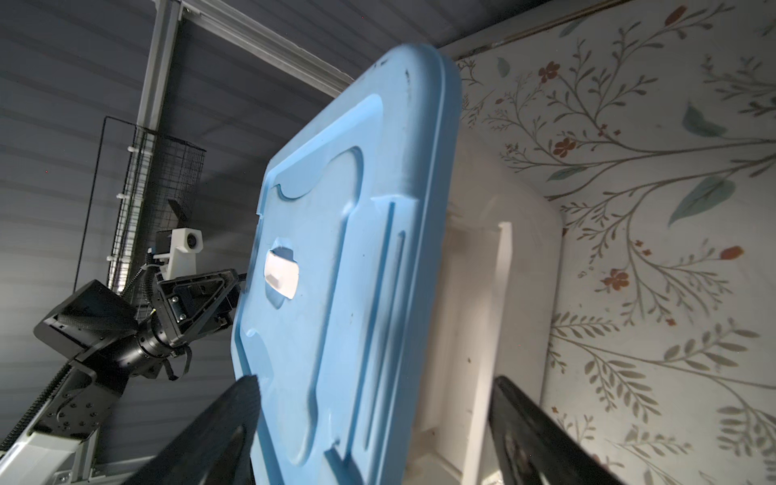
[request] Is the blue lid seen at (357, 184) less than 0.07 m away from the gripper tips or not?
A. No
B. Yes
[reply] A
